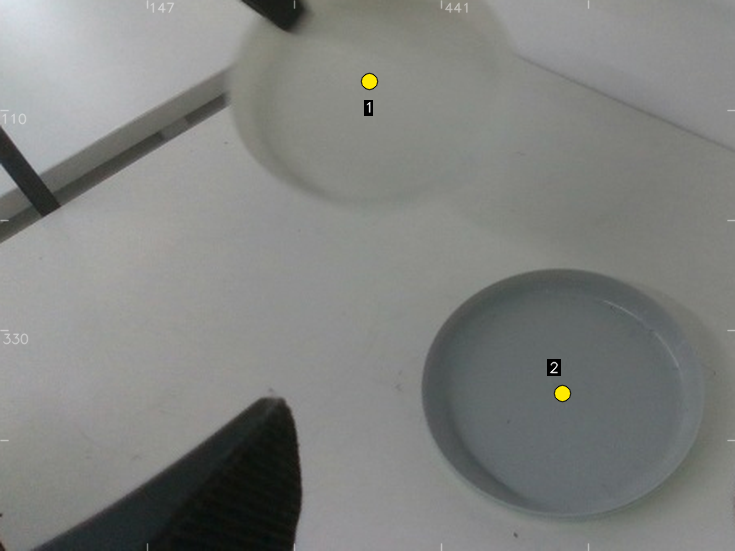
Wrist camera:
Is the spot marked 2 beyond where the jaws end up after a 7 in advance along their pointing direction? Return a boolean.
True
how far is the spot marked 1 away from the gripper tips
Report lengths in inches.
About 16.1 in
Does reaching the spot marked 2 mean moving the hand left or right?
Right
